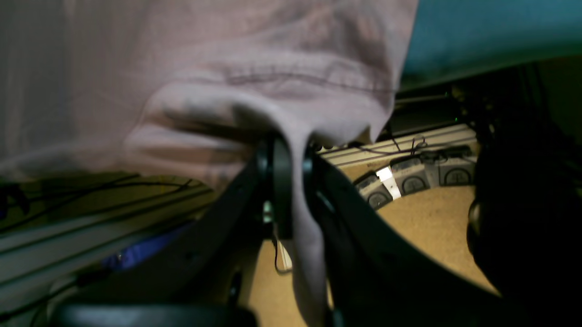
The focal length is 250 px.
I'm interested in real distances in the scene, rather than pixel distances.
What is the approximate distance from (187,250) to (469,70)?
0.619ft

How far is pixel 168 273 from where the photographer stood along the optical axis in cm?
5.1

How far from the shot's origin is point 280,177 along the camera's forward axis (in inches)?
3.69

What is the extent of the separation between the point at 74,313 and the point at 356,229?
5.8 cm

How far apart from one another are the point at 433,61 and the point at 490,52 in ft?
0.10

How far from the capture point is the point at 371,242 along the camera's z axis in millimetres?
60

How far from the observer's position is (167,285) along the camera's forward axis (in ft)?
0.16

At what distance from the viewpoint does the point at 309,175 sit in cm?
9.5

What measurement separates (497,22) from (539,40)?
0.03 m

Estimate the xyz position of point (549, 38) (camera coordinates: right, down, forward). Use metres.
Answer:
(0.146, -0.071, 0.139)

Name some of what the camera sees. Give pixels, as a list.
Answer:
- shirt [255,91]

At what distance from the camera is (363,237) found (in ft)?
0.20

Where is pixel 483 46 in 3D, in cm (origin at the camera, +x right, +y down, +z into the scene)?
(11.4, -7.0, 14.7)

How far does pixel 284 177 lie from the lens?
94mm

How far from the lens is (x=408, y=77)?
0.544 ft
